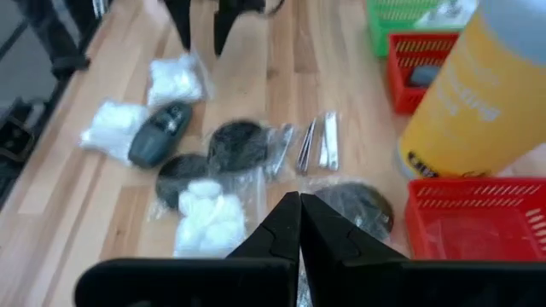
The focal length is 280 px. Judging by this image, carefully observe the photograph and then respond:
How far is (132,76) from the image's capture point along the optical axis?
44.3 centimetres

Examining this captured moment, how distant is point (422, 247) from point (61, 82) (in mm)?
553

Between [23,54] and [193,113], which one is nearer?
[193,113]

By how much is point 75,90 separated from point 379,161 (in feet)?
1.52

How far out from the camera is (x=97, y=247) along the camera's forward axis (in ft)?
1.00

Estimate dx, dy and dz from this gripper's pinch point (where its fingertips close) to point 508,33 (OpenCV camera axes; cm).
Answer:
(13.6, -9.5, 6.3)

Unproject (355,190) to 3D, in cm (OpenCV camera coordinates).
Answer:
(9.3, 4.0, 31.9)

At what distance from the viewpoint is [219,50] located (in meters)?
0.42

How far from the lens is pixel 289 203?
0.305 ft

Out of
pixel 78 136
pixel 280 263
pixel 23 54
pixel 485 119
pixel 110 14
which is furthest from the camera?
pixel 110 14

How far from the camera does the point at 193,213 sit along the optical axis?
288mm

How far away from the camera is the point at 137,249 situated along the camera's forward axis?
302mm

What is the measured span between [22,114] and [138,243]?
25.6cm

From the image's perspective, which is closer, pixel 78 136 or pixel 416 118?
pixel 416 118

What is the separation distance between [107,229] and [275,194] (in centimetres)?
19.7

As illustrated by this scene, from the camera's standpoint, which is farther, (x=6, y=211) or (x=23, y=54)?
(x=23, y=54)

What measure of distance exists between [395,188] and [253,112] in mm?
211

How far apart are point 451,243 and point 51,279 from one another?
1.386 ft

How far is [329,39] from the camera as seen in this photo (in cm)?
47.1

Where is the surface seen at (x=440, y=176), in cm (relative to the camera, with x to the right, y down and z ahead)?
(17.4, 2.2, 28.9)

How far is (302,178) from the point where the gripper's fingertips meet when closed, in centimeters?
23.0

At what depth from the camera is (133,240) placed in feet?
1.01

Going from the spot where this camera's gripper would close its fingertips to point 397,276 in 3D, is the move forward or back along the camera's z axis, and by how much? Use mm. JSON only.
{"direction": "back", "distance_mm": 72}

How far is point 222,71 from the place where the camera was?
442 mm

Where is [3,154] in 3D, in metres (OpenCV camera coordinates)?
(-0.333, -0.001, 0.338)

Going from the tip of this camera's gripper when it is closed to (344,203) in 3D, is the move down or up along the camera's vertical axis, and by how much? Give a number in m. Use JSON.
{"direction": "down", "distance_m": 0.035}

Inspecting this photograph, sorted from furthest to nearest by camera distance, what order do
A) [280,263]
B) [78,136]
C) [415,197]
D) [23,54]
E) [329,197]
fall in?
[23,54], [78,136], [329,197], [415,197], [280,263]
